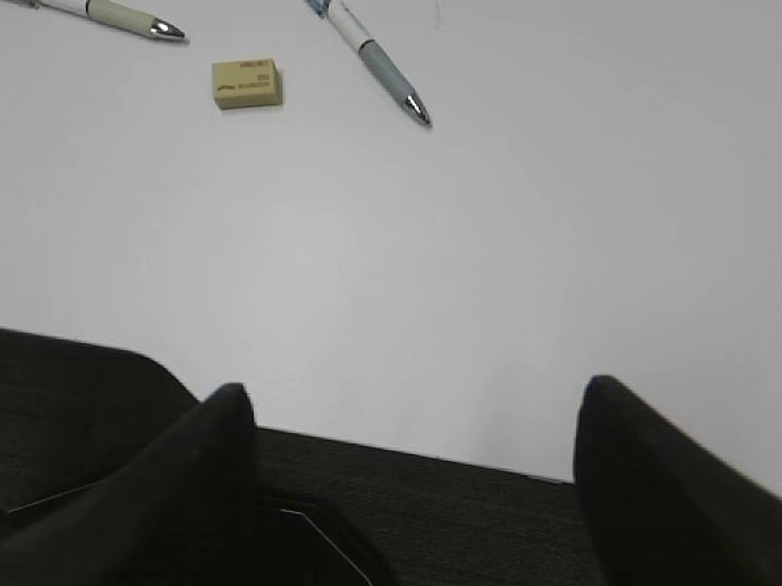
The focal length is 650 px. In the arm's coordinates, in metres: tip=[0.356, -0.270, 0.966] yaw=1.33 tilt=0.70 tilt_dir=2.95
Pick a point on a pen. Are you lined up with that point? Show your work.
Pen: at (389, 71)
Spot straight below the gripper: (428, 456)
Error right in the picture ≈ -0.018 m
Error up in the picture ≈ 0.193 m
Picture right, in the arm's axes = (cos(yaw), sin(yaw)) = (cos(1.33), sin(1.33)) = (0.238, 0.971)
Picture up, in the arm's axes = (-sin(yaw), cos(yaw)) = (-0.971, 0.238)
Move = error right * picture right + error up * picture up = -0.018 * (0.238, 0.971) + 0.193 * (-0.971, 0.238) = (-0.192, 0.028) m
New position = tip + move = (0.356, -0.270) + (-0.192, 0.028) = (0.164, -0.242) m
Distance to move = sqrt((-0.192)^2 + 0.028^2) = 0.194 m
Lined up (within 0.02 m)? 0.194 >= 0.02, so no
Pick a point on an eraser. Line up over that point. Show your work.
Eraser: at (251, 82)
Spot straight below the gripper: (428, 456)
Error right in the picture ≈ -0.088 m
Error up in the picture ≈ 0.187 m
Picture right, in the arm's axes = (cos(yaw), sin(yaw)) = (cos(1.33), sin(1.33)) = (0.238, 0.971)
Picture up, in the arm's axes = (-sin(yaw), cos(yaw)) = (-0.971, 0.238)
Move = error right * picture right + error up * picture up = -0.088 * (0.238, 0.971) + 0.187 * (-0.971, 0.238) = (-0.203, -0.041) m
New position = tip + move = (0.356, -0.270) + (-0.203, -0.041) = (0.153, -0.311) m
Distance to move = sqrt((-0.203)^2 + (-0.041)^2) = 0.207 m
Lined up to begin with (within 0.02 m)? 0.207 >= 0.02, so no
